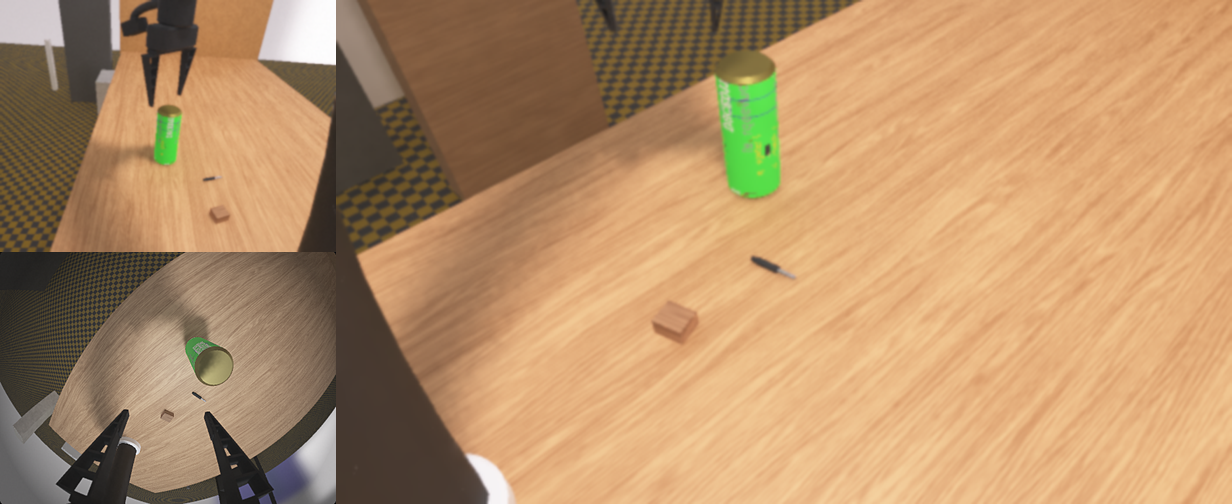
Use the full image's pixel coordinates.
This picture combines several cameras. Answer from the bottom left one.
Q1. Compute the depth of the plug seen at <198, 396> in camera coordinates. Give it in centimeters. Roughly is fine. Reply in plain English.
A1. The estimated depth of the plug seen at <198, 396> from the camera is 31 cm.

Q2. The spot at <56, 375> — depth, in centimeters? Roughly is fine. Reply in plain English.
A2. Along the camera's viewing axis, the spot at <56, 375> is 132 cm out.

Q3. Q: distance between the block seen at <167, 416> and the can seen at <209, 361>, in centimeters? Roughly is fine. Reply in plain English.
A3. Going straight from the block seen at <167, 416> to the can seen at <209, 361> covers 22 cm.

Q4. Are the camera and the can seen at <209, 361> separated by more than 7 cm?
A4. yes

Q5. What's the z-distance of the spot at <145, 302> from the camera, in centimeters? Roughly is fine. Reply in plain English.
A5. From the lens, the spot at <145, 302> is about 24 cm away.

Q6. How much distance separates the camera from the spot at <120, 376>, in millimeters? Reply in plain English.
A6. The spot at <120, 376> has a depth from the camera of 307 mm.

